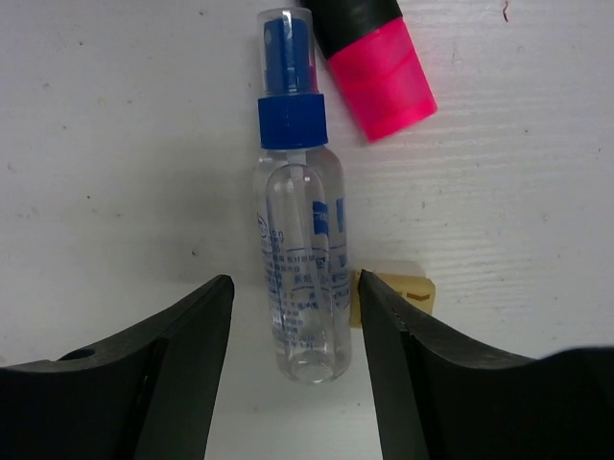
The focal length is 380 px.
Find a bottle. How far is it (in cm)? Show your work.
Pixel: (299, 174)
Endpoints: (256, 198), (343, 192)
Size in pixels = √((343 - 256)² + (198 - 192)²) = 87 px
Real size ≈ 3.1 cm
Distance from the camera = focal length × real size / size in pixels = 380 × 3.1 / 87 = 13.5 cm
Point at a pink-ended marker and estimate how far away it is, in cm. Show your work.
Pixel: (363, 37)
Endpoints: (331, 73), (410, 40)
Size in pixels = √((410 - 331)² + (73 - 40)²) = 86 px
Real size ≈ 2.7 cm
Distance from the camera = focal length × real size / size in pixels = 380 × 2.7 / 86 = 11.9 cm
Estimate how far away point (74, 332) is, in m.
0.176
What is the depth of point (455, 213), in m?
0.154
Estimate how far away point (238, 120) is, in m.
0.142
